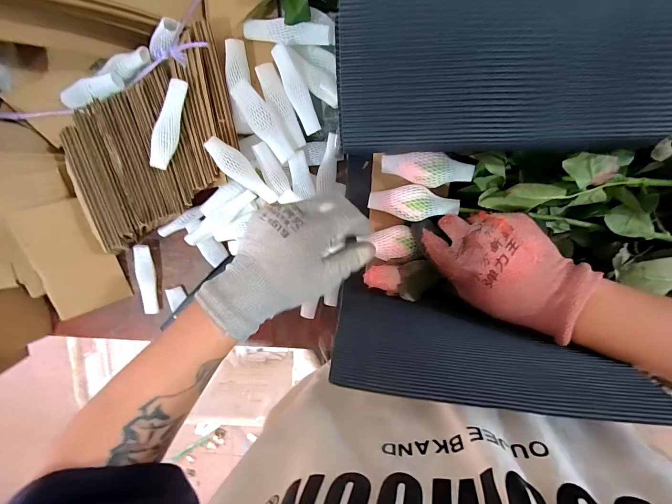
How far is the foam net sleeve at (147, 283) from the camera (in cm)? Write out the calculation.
Endpoints: (141, 244), (151, 314)
Actual span ≈ 9.2 cm
Span in pixels = sqrt((151 - 141)^2 + (314 - 244)^2) = 71 px
Focal length ≈ 330 px
Depth = focal length * actual span / span in pixels = 330 * 9.2 / 71 = 42.8 cm
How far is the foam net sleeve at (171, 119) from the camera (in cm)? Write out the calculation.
Endpoints: (177, 78), (158, 169)
Actual span ≈ 9.6 cm
Span in pixels = sqrt((177 - 158)^2 + (169 - 78)^2) = 93 px
Depth = focal length * actual span / span in pixels = 330 * 9.6 / 93 = 34.1 cm
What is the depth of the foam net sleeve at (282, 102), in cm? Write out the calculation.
Endpoints: (261, 64), (299, 148)
Actual span ≈ 10.1 cm
Span in pixels = sqrt((299 - 261)^2 + (148 - 64)^2) = 92 px
Depth = focal length * actual span / span in pixels = 330 * 10.1 / 92 = 36.2 cm
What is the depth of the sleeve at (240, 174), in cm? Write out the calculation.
Endpoints: (209, 138), (273, 202)
Actual span ≈ 9.8 cm
Span in pixels = sqrt((273 - 209)^2 + (202 - 138)^2) = 91 px
Depth = focal length * actual span / span in pixels = 330 * 9.8 / 91 = 35.5 cm
